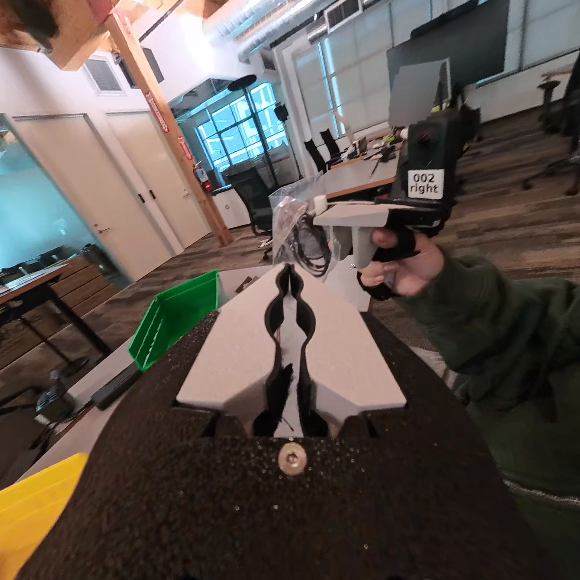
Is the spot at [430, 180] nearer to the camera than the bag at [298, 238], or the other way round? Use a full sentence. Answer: Comparing how far the bag at [298, 238] and the spot at [430, 180] are from the camera, the nearer is the bag at [298, 238].
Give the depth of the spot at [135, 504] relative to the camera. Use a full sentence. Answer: The scene depth at the spot at [135, 504] is 0.04 m.
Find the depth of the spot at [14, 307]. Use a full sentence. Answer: The spot at [14, 307] has a depth from the camera of 1.34 m.
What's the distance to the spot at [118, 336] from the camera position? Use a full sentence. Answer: Relative to the camera, the spot at [118, 336] sits at a depth of 2.53 m.
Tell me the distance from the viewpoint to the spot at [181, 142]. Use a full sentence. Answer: The image puts the spot at [181, 142] at a depth of 3.38 m.
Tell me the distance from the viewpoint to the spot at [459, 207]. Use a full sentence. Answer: The spot at [459, 207] sits 2.41 m from the camera.
